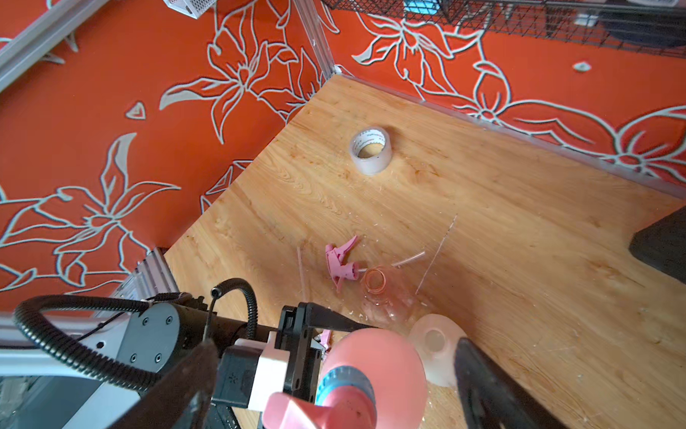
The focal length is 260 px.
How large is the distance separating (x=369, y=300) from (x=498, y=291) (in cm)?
21.3

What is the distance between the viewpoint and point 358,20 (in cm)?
61.1

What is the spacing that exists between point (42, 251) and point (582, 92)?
1.084 m

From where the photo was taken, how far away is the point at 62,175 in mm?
512

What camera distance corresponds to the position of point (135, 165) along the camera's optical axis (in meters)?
0.593

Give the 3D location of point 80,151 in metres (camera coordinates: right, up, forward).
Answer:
(-0.547, 0.122, 0.513)

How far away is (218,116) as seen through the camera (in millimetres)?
671

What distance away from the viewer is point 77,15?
412 mm

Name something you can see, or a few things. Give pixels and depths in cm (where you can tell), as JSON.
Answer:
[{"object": "translucent orange bottle", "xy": [387, 292], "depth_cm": 35.5}, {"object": "all-pink nozzle", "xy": [341, 263], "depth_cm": 50.5}, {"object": "pink-and-blue spray nozzle", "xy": [342, 399]}, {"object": "cream-white bottle", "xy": [434, 344], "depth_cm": 28.6}]

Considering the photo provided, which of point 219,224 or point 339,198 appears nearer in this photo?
point 339,198

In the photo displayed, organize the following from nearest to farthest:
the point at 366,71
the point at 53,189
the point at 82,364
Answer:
1. the point at 82,364
2. the point at 53,189
3. the point at 366,71

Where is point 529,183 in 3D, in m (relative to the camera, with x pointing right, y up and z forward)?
(0.335, 0.052, 0.468)

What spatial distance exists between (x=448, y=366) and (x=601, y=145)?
0.447 m

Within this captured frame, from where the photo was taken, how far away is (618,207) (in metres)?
0.411

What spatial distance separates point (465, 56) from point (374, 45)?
238mm

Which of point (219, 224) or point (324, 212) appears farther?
point (219, 224)

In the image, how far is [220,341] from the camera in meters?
0.256

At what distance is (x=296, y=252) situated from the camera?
0.562 m
